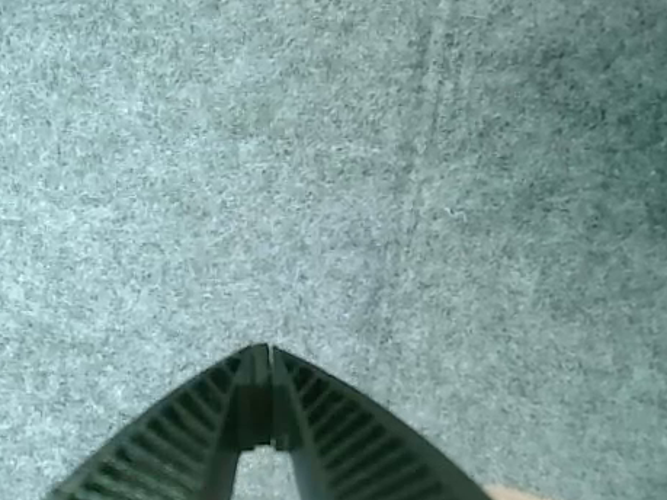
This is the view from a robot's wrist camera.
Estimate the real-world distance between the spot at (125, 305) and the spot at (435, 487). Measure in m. 0.14
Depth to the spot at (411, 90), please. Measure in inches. 8
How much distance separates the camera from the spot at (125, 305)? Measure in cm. 21
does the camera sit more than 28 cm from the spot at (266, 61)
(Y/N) N
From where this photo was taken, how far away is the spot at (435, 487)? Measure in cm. 9
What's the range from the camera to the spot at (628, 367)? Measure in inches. 8
